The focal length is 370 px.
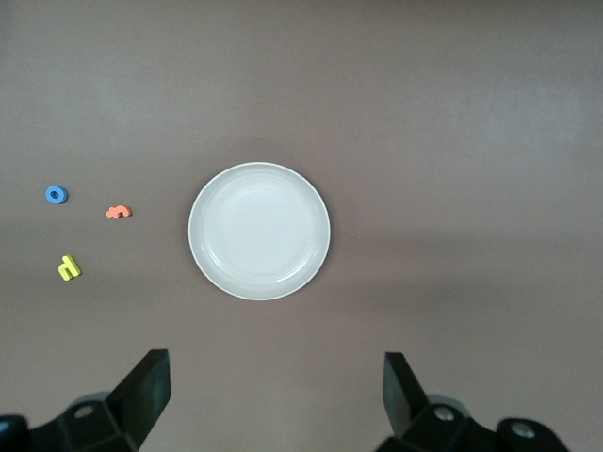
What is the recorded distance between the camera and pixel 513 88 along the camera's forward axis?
20.31 inches

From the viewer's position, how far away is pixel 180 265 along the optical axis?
0.544 meters

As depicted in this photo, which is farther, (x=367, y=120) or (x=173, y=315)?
(x=173, y=315)

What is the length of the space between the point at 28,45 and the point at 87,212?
0.751ft

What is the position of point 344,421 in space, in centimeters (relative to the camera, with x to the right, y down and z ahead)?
(6.8, 32.5, 60.6)

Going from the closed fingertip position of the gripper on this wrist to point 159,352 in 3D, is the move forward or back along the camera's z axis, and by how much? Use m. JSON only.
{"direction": "back", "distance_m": 0.021}

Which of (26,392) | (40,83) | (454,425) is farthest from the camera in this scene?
(26,392)

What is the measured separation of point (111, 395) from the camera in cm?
11.5

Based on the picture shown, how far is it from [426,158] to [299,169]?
0.186 meters

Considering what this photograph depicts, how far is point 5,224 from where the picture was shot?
521 mm

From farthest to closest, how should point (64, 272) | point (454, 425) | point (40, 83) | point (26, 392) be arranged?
point (26, 392), point (64, 272), point (40, 83), point (454, 425)

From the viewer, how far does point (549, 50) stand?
508 mm

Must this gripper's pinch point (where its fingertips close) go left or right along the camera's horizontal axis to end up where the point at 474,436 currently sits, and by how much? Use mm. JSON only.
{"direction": "right", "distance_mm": 58}

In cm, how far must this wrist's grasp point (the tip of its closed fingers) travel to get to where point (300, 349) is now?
43.5

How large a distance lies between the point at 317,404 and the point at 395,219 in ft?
1.076

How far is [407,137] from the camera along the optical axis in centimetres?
52.3

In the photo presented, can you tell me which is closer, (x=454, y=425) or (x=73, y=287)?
(x=454, y=425)

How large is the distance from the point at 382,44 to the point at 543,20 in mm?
226

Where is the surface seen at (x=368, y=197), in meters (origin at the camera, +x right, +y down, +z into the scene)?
(0.095, -0.045, 0.537)

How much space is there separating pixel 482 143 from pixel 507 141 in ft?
0.121

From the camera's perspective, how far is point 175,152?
51.3 centimetres

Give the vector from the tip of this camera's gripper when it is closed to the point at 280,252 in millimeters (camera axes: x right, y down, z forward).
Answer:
(-24, -22, 380)

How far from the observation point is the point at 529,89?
51.7 cm

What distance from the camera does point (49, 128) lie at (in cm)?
49.9

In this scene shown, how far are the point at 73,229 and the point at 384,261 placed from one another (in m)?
0.463

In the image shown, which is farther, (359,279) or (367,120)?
(359,279)

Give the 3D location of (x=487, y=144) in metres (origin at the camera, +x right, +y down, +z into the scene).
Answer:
(0.268, -0.121, 0.529)
